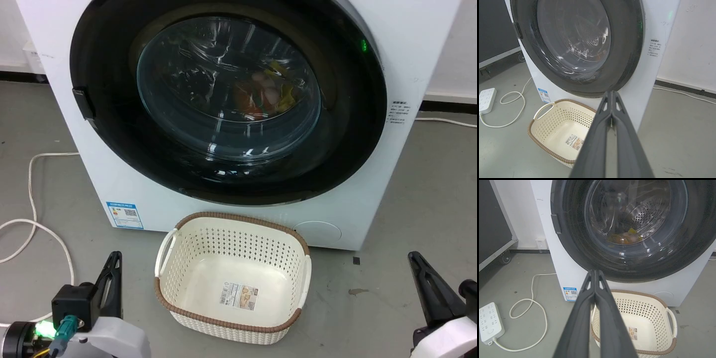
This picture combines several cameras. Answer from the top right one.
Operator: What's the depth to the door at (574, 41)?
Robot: 489mm
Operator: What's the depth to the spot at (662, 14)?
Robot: 275mm
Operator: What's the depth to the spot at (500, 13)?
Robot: 983mm
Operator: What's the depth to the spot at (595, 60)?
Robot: 480mm
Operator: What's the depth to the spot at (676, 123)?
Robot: 678mm
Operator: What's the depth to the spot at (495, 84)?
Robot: 1045mm
